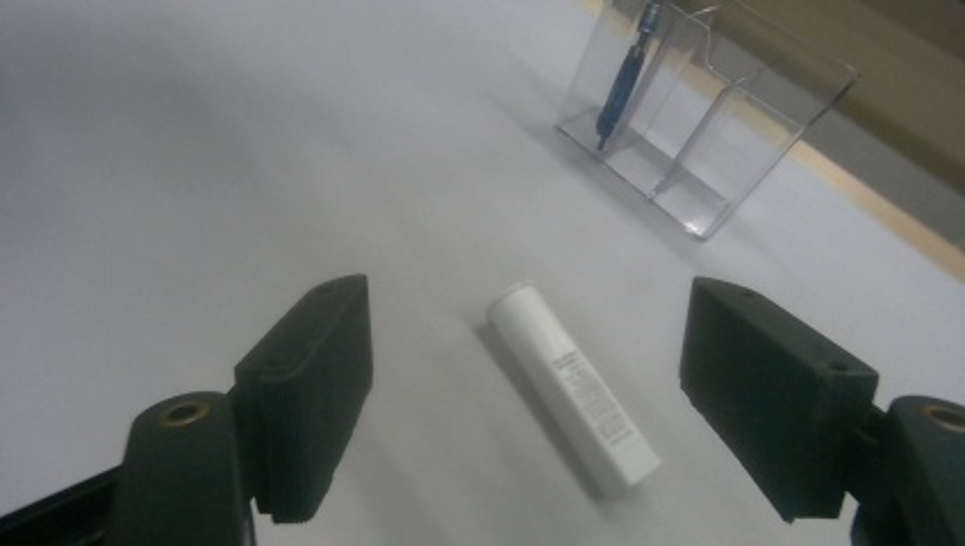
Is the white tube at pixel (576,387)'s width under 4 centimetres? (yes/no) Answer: Yes.
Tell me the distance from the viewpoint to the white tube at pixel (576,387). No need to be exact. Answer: 19 centimetres.
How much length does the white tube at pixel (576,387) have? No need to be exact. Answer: 9 centimetres.
